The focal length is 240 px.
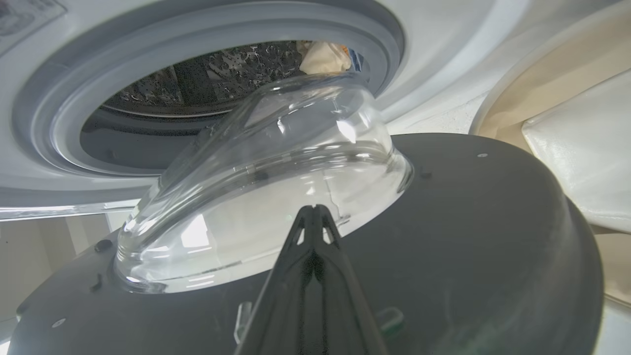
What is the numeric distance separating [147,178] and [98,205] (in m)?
0.070

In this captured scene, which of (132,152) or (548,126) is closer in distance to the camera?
(132,152)

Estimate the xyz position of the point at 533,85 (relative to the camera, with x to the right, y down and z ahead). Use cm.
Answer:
(22.6, -9.3, 24.0)

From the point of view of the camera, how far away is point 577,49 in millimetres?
192

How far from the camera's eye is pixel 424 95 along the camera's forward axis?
1.027 feet

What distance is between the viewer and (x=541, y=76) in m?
0.228

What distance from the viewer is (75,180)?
23.6 cm

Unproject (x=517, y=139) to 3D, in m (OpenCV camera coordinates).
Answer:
(0.293, -0.054, 0.340)

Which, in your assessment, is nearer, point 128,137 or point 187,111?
point 128,137

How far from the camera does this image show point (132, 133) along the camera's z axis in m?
0.286

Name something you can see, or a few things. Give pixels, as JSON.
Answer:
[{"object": "glass bowl", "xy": [276, 172]}]

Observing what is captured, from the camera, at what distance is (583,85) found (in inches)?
9.01

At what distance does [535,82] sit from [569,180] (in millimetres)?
169

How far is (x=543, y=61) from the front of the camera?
216 mm

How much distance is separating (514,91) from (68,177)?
463mm

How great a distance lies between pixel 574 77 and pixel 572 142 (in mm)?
132

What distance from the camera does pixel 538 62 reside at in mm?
219

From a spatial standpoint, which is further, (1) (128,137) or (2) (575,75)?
(1) (128,137)
